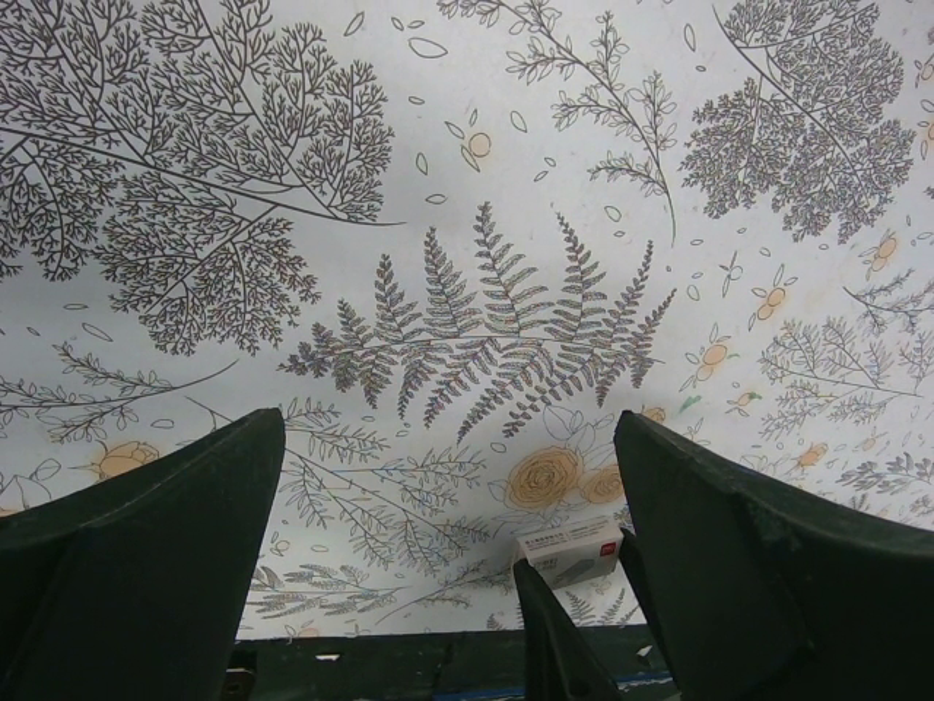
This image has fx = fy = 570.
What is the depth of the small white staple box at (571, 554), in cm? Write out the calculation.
True size ≈ 3.1 cm
Edge pixels: (564, 525), (578, 582)
Size in the image = sqrt((578 - 564)^2 + (582 - 525)^2) = 59 px
Distance = focal length * true size / size in the image = 570 * 3.1 / 59 = 29.9 cm
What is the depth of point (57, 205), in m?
0.152
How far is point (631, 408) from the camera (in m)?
0.266
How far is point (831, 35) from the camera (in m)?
0.197
